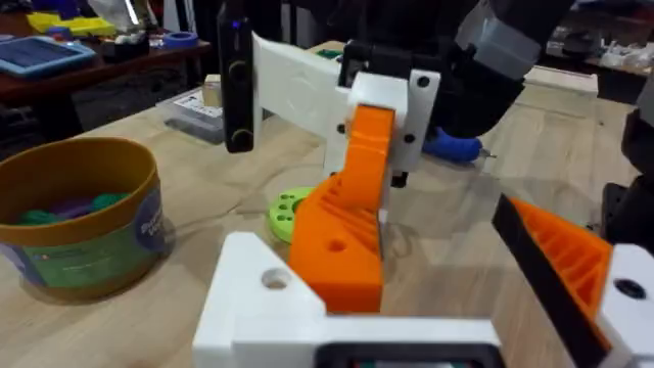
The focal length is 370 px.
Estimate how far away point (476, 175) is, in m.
0.523
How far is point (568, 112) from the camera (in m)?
0.708
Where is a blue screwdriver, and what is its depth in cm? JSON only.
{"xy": [449, 146], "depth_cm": 53.6}
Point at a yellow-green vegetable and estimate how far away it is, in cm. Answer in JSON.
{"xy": [284, 209], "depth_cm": 41.3}
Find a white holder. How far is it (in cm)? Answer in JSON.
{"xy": [260, 296], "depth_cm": 7.7}
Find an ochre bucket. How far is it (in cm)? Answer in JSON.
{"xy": [83, 221], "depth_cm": 27.8}
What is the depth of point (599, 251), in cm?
10.1
